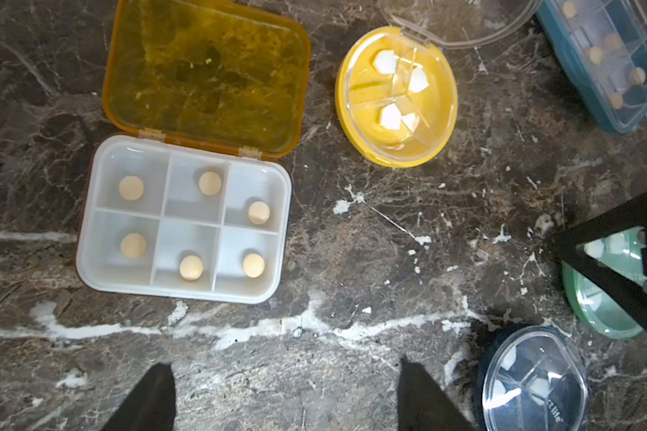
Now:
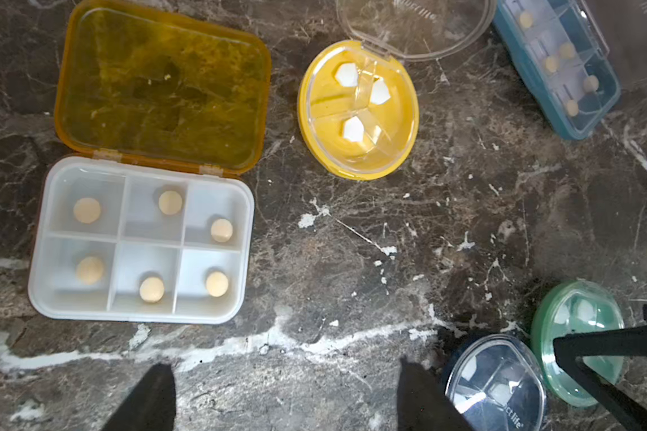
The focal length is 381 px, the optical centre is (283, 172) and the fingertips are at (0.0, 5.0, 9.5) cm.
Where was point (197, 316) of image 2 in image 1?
[234, 295]
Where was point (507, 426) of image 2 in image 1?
[546, 419]
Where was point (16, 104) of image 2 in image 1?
[66, 84]
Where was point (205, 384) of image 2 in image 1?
[239, 363]
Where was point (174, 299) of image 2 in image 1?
[213, 277]
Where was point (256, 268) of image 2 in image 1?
[291, 252]
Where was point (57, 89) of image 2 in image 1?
[105, 70]
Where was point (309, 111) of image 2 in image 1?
[347, 98]
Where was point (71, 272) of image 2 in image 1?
[115, 247]
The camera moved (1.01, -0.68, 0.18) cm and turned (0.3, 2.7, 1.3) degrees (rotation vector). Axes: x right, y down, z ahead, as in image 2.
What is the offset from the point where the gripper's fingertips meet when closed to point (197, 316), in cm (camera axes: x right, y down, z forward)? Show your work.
In image 1: (234, 295)
Lens distortion: small
Without the rotation = (234, 295) rotated by (-0.3, -2.7, -1.3) degrees = (218, 299)
Disparity in x = 218 - 197 = 21 px
Pixels from centre = 218 - 283 = -65 px
Depth = (focal length * move right - pixels from centre * move ahead) / disparity = (381 * 1.01 - (-65) * 0.18) / 21 = (384.81 - (-11.7)) / 21 = 396.51 / 21 = 18.9 cm
Right of the camera ~ -4.3 cm
Down from the camera ~ 6.7 cm
Offset = (right, down, depth) - fingertips = (-4.3, 6.7, 18.9) - (0.0, 5.0, 9.5) = (-4.3, 1.7, 9.4) cm
If I closed now, would that point be between the fingertips? no
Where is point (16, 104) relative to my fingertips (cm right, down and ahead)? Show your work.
In image 1: (66, 84)
Lens distortion: small
Without the rotation = (66, 84) rotated by (-0.3, -2.7, -1.3) degrees = (40, 89)
Disparity in x = 40 - 16 = 24 px
Pixels from centre = 40 - 283 = -243 px
Depth = (focal length * move right - pixels from centre * move ahead) / disparity = (381 * 1.01 - (-243) * 0.18) / 24 = (384.81 - (-43.74)) / 24 = 428.55 / 24 = 17.9 cm
Right of the camera ~ -12.6 cm
Down from the camera ~ -3.0 cm
Offset = (right, down, depth) - fingertips = (-12.6, -3.0, 17.9) - (0.0, 5.0, 9.5) = (-12.6, -8.0, 8.4) cm
If I closed now, would that point be between the fingertips? no
